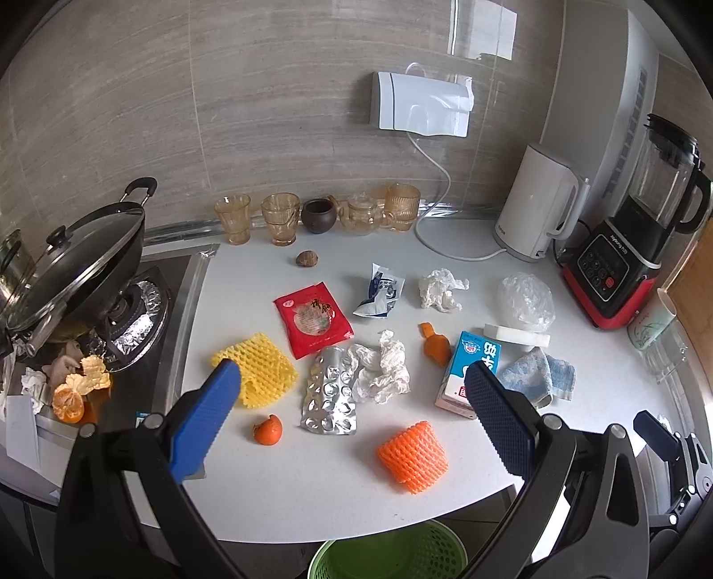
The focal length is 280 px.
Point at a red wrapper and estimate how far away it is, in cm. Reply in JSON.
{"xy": [312, 319], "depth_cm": 41.1}
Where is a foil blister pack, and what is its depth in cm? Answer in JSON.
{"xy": [332, 390], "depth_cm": 32.2}
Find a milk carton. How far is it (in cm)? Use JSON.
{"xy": [462, 358], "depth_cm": 32.9}
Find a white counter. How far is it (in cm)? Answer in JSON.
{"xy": [312, 490], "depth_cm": 24.7}
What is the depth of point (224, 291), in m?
0.446
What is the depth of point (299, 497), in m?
0.240
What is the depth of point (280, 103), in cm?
40.3
